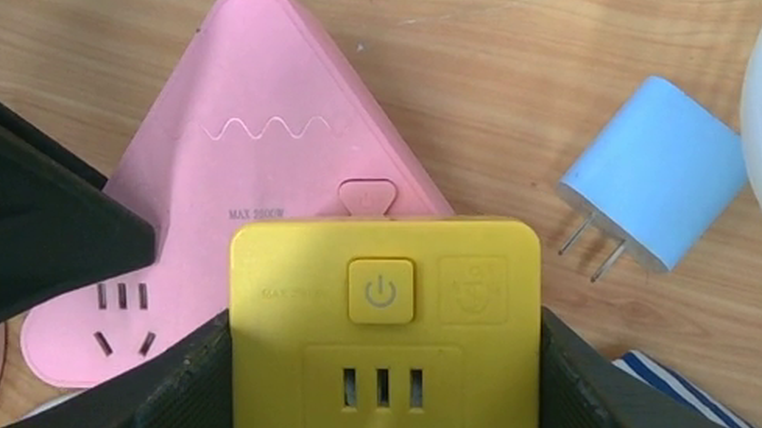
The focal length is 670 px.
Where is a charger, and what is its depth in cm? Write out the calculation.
Pixel: (653, 179)
Edges: (591, 144), (699, 236)
Size in the image = √((699 - 591)² + (236 - 144)²) = 142 px
Actual size ≈ 3.7 cm
Depth = focal length · actual size / size in the image = 670 · 3.7 / 142 = 17.5 cm
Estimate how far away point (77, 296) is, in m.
0.182
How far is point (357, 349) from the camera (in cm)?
11.6
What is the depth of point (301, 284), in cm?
11.7
